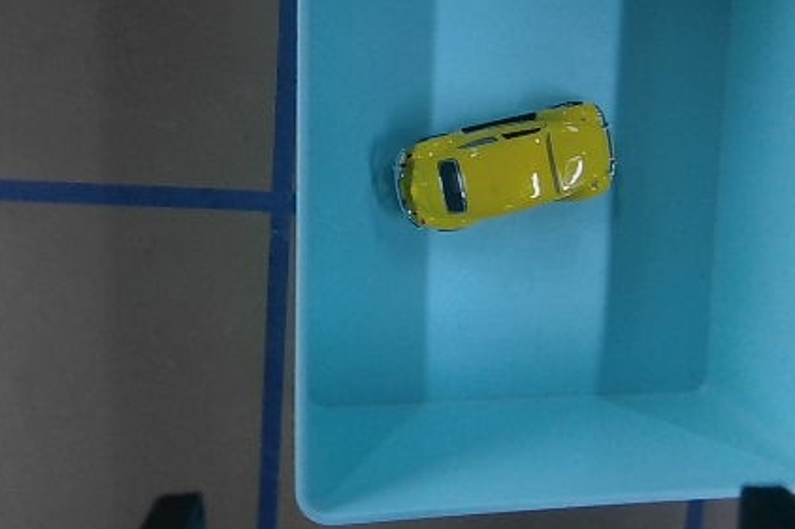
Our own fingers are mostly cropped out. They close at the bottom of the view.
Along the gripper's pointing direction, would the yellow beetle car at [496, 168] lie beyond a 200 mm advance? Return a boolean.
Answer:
True
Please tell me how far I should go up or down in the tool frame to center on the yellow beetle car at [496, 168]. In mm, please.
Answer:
46 mm up.
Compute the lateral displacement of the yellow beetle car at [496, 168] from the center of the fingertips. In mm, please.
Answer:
31 mm right.
